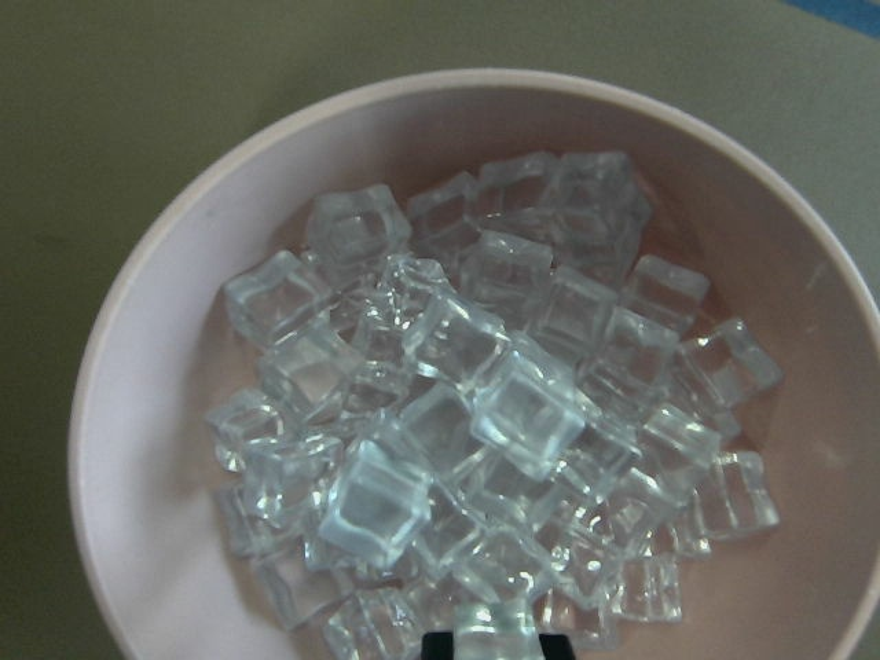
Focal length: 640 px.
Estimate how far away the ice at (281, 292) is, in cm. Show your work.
Real size ≈ 2.9 cm
Opposite edges: (233, 325), (314, 271)
Size in pixels = √((314 − 233)² + (325 − 271)²) = 97 px
Depth = focal length × real size / size in pixels = 640 × 2.9 / 97 = 19.1 cm
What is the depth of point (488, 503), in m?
0.189
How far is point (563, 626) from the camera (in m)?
0.206
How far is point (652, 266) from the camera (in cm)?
19.3
